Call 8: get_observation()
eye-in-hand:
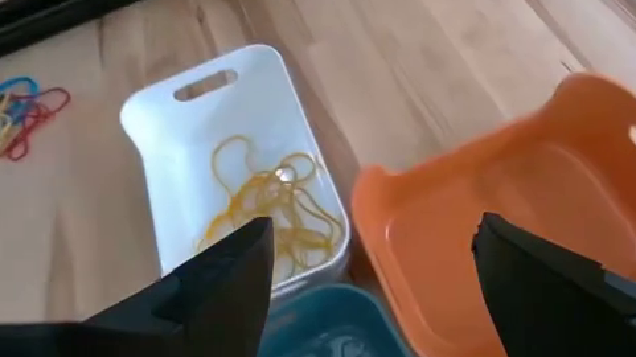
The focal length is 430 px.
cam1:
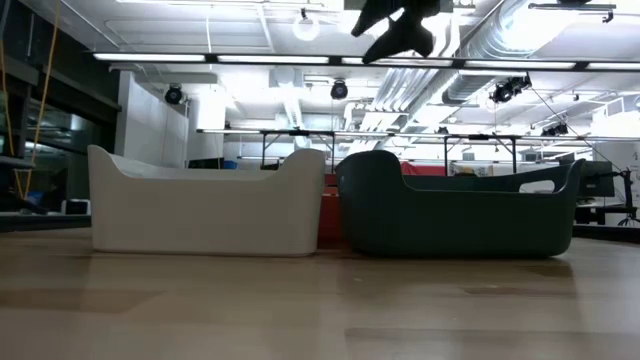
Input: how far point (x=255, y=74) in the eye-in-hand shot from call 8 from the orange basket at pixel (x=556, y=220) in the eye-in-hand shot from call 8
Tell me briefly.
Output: About 0.271 m.
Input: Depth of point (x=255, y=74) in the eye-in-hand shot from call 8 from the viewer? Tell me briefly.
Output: Roughly 0.369 m.
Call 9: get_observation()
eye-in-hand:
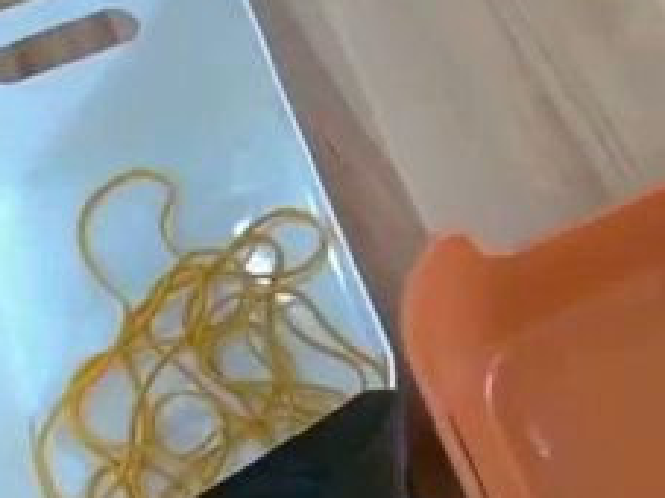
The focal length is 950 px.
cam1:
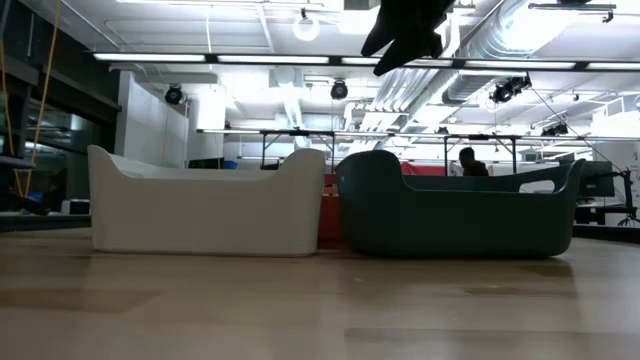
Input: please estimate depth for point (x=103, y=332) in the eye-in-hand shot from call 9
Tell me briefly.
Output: It's about 0.384 m away.
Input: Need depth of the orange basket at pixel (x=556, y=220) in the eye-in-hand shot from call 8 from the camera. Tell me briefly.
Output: It's about 0.324 m away.
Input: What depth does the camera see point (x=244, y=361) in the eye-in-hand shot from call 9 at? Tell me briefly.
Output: It's about 0.367 m away.
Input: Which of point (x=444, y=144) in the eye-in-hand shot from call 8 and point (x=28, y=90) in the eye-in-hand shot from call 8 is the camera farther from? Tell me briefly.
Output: Point (x=28, y=90) in the eye-in-hand shot from call 8, it's more distant.
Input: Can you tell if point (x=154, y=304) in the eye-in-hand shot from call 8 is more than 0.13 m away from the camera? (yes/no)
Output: no
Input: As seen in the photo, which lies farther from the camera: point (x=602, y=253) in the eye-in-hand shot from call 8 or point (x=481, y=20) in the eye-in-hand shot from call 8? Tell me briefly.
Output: point (x=481, y=20) in the eye-in-hand shot from call 8
